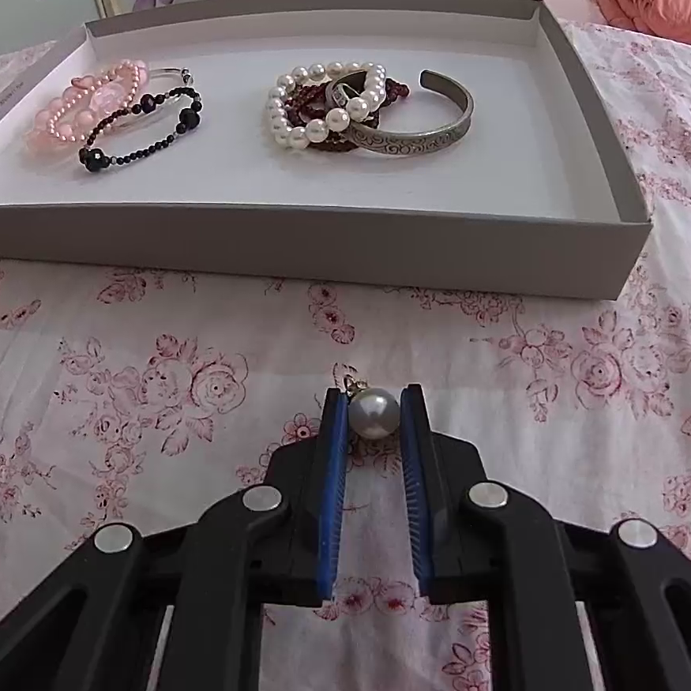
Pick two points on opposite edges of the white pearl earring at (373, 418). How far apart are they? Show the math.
True size ≈ 1.3 cm
Endpoints: (372, 386), (375, 439)
Size in pixels = √((375 − 372)² + (439 − 386)²) = 53 px
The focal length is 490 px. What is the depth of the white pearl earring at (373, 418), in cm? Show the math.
Depth = focal length × true size / size in pixels = 490 × 1.3 / 53 = 12.0 cm
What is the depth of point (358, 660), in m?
0.086
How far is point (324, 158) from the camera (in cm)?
19.5
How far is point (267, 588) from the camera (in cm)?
6.4
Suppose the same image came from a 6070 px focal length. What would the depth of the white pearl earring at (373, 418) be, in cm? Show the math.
Depth = focal length × true size / size in pixels = 6070 × 1.3 / 53 = 148.9 cm
